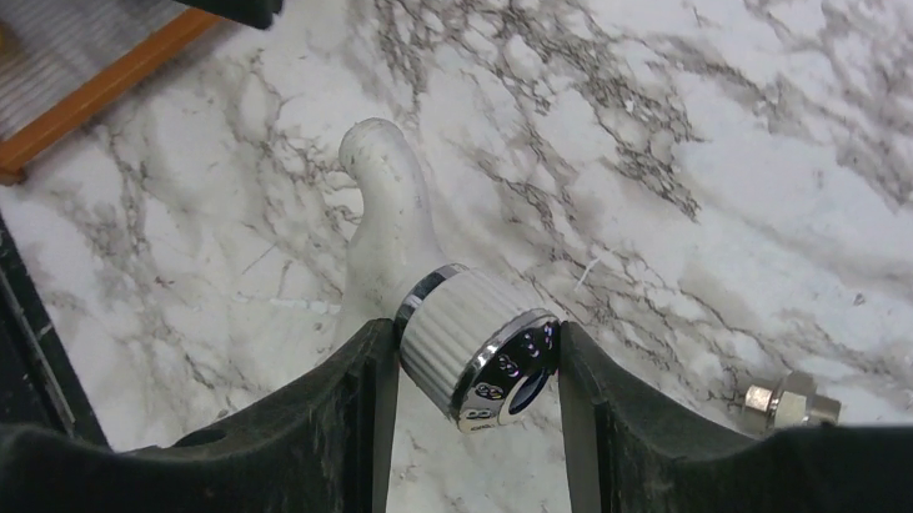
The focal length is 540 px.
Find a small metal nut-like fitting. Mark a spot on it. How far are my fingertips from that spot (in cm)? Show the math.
Where the fingertips would meet: at (478, 333), depth ≈ 14.9 cm
Small metal nut-like fitting: at (787, 403), depth ≈ 26.9 cm
Ahead = object depth - fingertip depth = 26.9 - 14.9 = 12.0 cm
Right of the fingertips ≈ 15.0 cm
Down from the fingertips ≈ 5.1 cm
Distance = √(ahead² + right² + down²) = √(12.0² + 15.0² + 5.1²) = 19.9 cm
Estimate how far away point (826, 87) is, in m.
0.357
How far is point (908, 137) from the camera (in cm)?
34.2
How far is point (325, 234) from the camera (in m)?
0.359
